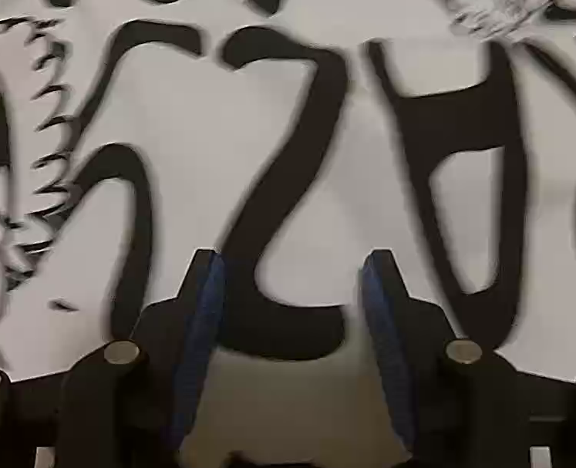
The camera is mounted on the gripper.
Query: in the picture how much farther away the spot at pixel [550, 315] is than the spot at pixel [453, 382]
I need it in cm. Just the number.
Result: 4.6
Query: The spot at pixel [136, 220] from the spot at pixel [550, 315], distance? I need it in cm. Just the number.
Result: 12.7
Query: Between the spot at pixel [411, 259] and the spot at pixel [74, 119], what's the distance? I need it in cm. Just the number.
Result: 12.5
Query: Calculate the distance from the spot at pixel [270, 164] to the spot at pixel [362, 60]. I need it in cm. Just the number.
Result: 5.5
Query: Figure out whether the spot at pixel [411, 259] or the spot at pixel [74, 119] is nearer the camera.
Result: spot at pixel [411, 259]
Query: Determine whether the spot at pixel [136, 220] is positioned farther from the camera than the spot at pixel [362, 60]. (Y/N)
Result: N
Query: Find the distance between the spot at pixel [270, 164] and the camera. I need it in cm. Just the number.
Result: 14.7
